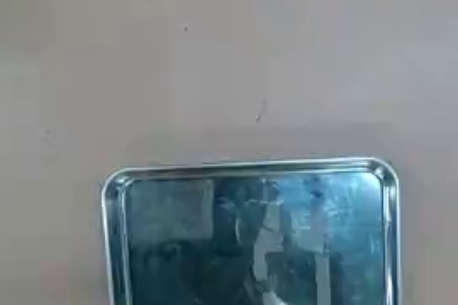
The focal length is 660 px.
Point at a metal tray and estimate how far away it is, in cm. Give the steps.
Pixel: (255, 271)
Edges: (108, 278), (398, 267)
Apparent span = √((398 - 108)² + (278 - 267)²) = 290 px
Actual span ≈ 26.8 cm
Depth = focal length · actual span / apparent span = 660 · 26.8 / 290 = 61.0 cm
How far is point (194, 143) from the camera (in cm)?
59.8
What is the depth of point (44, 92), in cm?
59.2
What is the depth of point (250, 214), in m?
0.600
